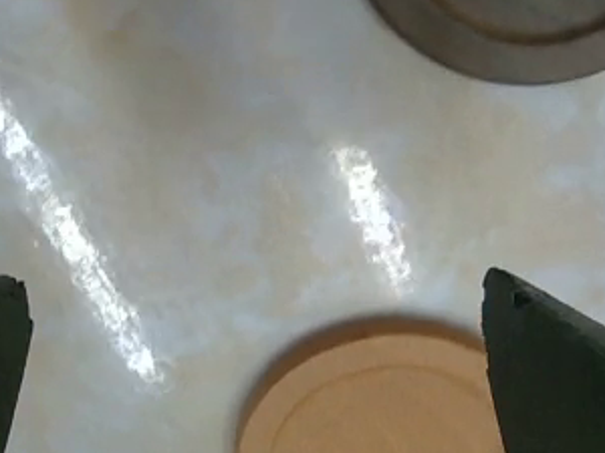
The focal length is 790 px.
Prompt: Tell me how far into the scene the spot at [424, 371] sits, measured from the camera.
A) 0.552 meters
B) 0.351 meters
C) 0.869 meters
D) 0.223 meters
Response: D

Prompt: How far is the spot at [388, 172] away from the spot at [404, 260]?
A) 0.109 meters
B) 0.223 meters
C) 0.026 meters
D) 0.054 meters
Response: C

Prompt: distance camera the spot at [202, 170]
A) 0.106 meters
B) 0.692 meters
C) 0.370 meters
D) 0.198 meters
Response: D

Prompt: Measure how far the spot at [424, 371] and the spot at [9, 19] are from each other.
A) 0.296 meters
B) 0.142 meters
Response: B

